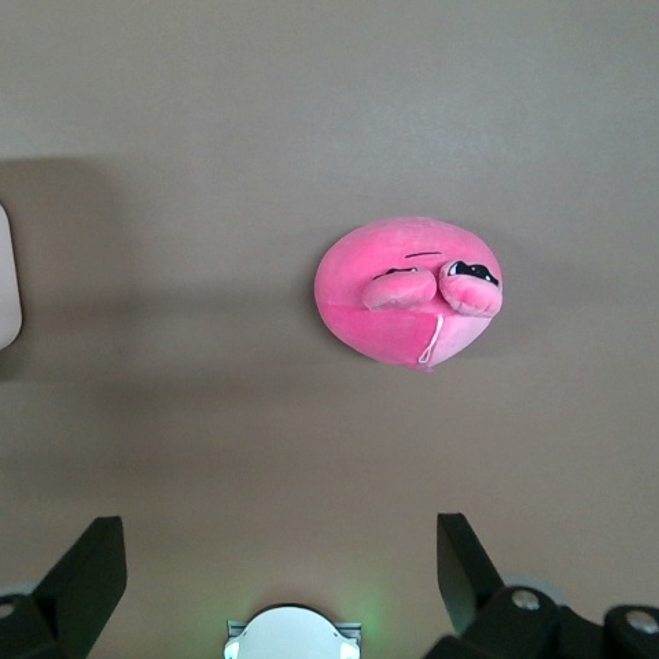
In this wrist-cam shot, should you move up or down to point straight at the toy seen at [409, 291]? up
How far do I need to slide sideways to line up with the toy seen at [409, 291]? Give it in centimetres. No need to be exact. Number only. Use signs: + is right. +9
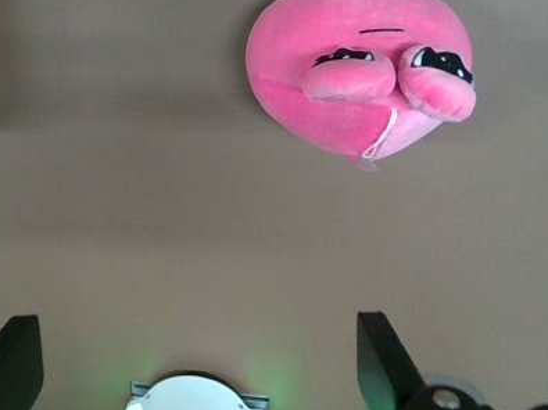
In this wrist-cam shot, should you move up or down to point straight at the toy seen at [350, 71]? up
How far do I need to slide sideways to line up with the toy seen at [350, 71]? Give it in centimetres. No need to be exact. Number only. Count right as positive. +9
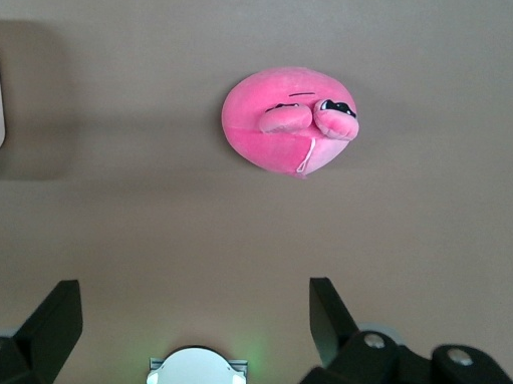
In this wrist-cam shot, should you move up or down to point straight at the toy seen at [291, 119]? up
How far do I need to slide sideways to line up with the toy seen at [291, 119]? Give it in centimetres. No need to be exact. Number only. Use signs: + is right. +9
